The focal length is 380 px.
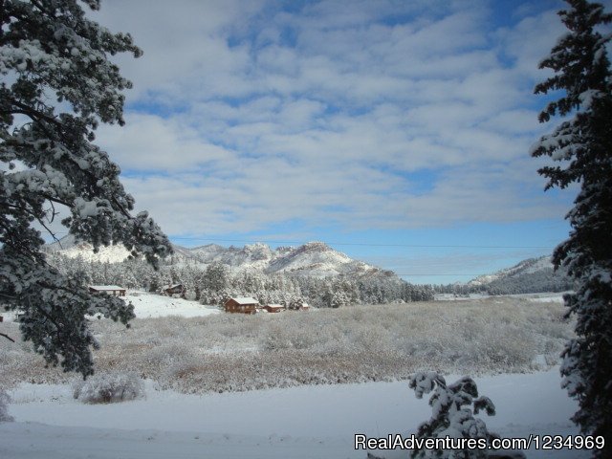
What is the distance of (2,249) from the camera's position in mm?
5824

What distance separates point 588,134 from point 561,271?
2.09 m

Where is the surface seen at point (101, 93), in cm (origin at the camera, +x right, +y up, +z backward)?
(-300, 200, -557)

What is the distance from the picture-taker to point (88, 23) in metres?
6.08

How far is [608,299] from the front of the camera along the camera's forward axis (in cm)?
540

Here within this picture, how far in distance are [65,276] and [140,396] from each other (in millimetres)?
9938

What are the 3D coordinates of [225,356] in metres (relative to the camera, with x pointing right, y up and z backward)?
(-4.41, -6.92, -20.70)

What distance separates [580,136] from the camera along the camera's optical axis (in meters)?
5.42

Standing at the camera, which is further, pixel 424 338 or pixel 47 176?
pixel 424 338

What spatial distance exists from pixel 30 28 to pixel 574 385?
9.71 metres

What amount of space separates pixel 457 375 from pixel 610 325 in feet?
41.1

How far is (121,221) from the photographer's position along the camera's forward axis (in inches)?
201

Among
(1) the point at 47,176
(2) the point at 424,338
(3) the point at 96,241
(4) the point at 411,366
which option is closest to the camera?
(1) the point at 47,176

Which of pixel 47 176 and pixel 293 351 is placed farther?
pixel 293 351

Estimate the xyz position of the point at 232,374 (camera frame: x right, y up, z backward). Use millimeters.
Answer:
(-3125, -6188, -16188)

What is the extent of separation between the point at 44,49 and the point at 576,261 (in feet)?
27.2

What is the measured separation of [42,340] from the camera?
638cm

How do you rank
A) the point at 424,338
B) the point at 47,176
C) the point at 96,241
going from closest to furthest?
the point at 47,176 → the point at 96,241 → the point at 424,338

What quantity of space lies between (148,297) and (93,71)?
79.3 metres

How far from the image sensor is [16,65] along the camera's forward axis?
445 cm

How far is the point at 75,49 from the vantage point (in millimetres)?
5082

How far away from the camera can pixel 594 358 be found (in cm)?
544
